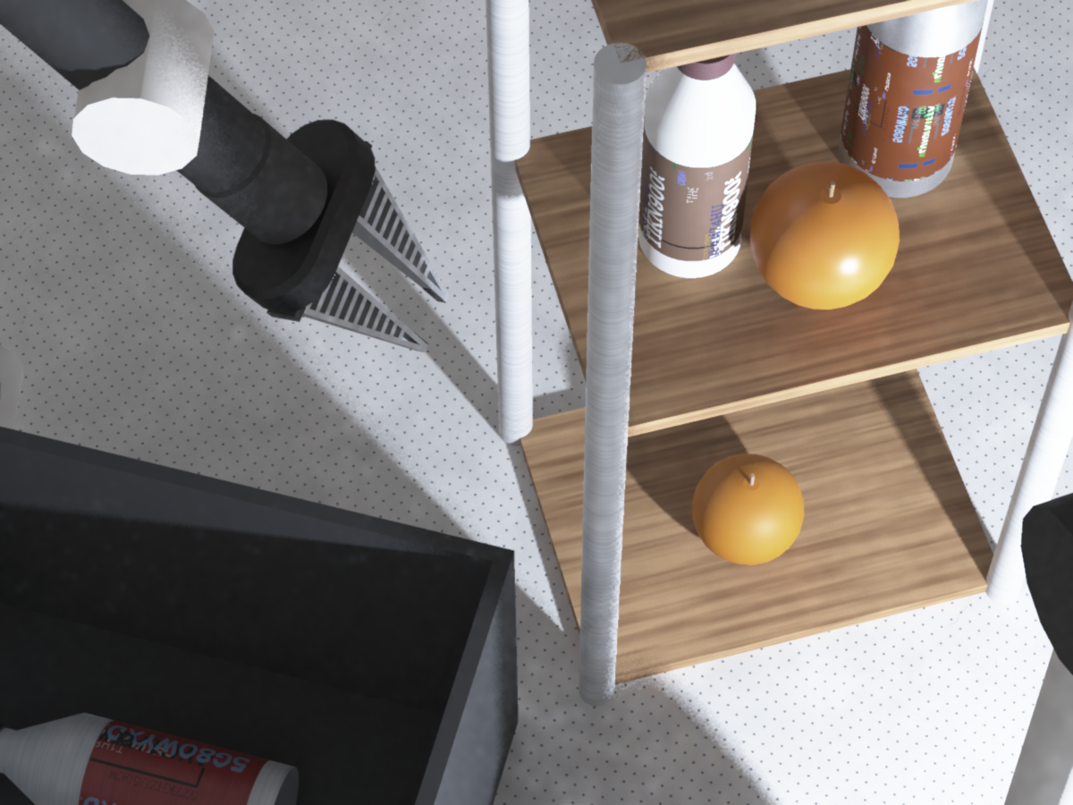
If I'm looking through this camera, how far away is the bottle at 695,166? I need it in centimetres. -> 129 cm.
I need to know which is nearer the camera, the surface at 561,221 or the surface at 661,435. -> Pretty sure it's the surface at 561,221.
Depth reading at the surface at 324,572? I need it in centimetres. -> The camera is 146 cm from the surface at 324,572.
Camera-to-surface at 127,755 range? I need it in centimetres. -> It's 149 cm away.
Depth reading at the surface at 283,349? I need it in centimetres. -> Approximately 172 cm.
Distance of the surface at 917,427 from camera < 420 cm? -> yes
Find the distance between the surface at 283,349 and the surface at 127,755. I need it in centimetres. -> My estimate is 34 cm.
